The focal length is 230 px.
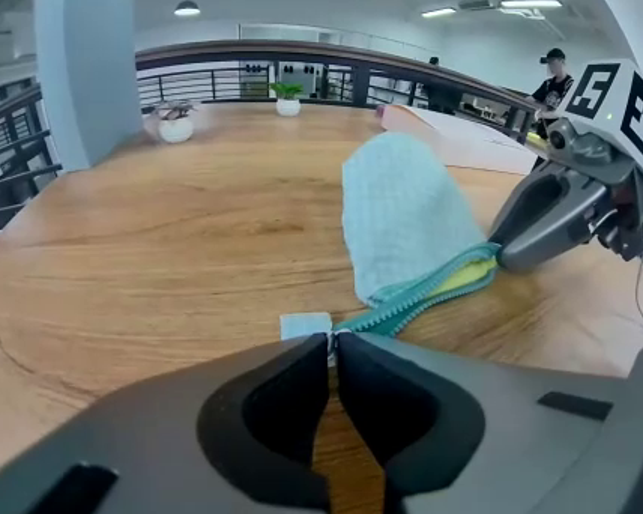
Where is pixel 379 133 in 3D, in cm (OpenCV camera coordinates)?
(13.8, -29.2, 47.6)

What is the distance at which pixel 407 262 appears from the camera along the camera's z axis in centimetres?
15.9

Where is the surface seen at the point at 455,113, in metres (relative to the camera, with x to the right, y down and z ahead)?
(1.308, -1.354, 1.713)

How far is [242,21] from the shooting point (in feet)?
11.197

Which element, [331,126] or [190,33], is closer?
[331,126]

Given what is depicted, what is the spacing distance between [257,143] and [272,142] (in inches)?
1.07

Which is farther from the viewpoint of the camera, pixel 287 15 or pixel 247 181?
pixel 287 15

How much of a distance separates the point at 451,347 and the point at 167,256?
0.209m

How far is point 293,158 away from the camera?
1.024ft

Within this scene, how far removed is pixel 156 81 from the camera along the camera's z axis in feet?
12.779

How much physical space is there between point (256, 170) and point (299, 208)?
0.105 m

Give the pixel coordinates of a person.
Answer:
(553, 72)

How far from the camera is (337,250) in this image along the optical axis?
182 mm

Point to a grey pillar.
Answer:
[89,50]

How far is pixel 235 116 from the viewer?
1.638 feet

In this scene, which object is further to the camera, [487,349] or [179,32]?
[179,32]

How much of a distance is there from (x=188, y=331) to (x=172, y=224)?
0.112 metres

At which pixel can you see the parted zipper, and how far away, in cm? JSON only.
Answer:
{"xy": [448, 287], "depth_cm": 15.2}

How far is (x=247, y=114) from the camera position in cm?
52.1

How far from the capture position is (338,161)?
1.040 ft
